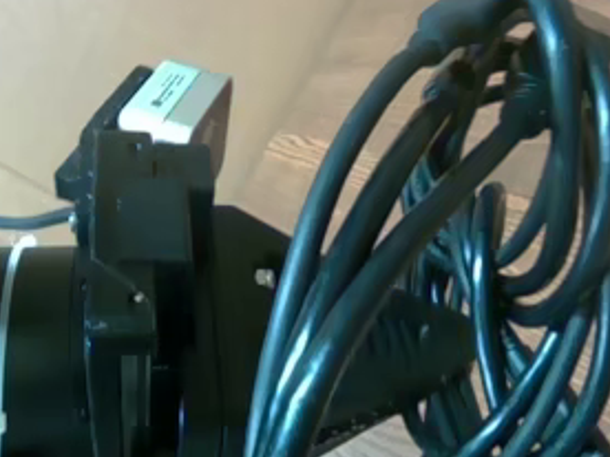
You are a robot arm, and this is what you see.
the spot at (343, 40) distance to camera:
96.4 cm
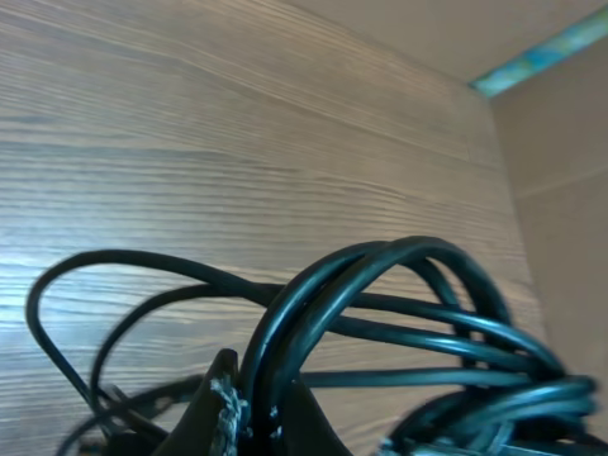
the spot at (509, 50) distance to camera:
74.4 cm
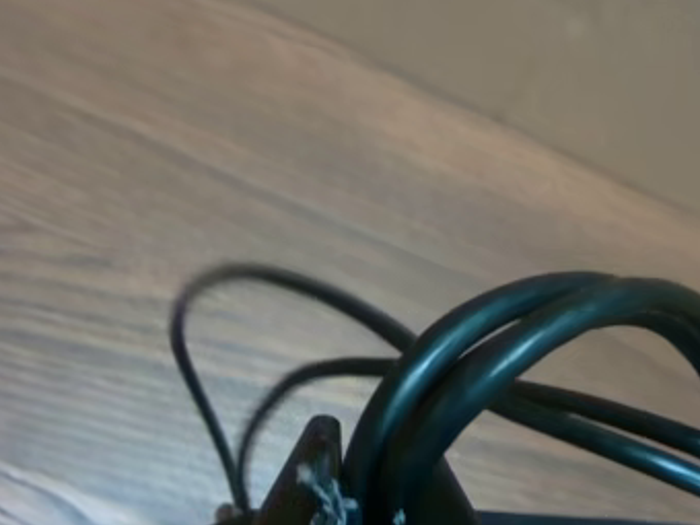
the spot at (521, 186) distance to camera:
53.3 cm
